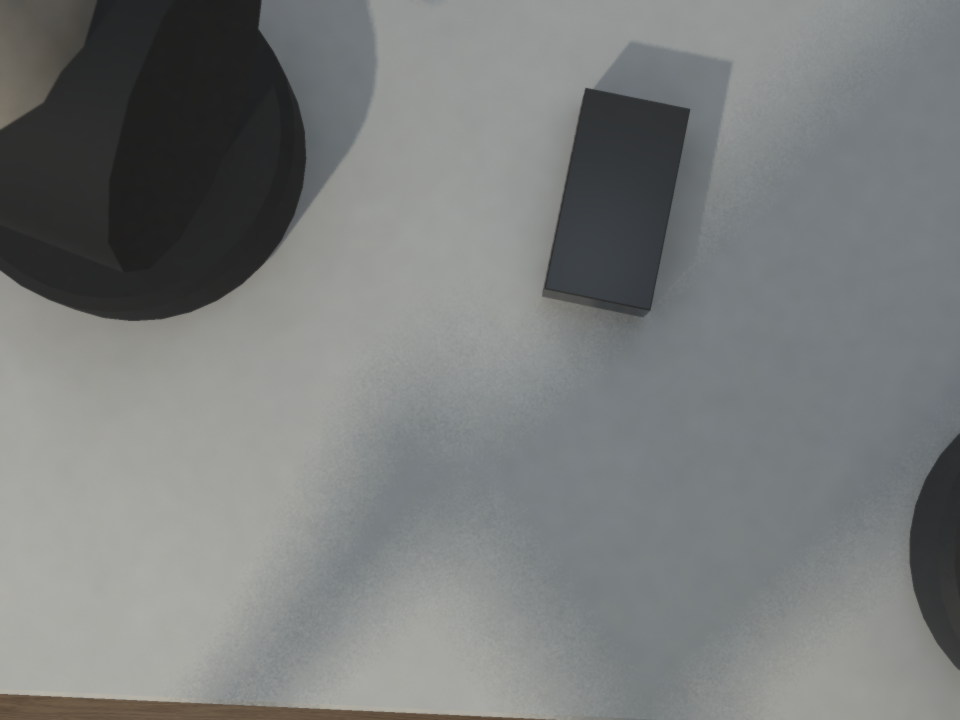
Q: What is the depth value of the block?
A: Approximately 42.7 centimeters.
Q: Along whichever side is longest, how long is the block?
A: Approximately 7.3 centimeters.
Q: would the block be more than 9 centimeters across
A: No.
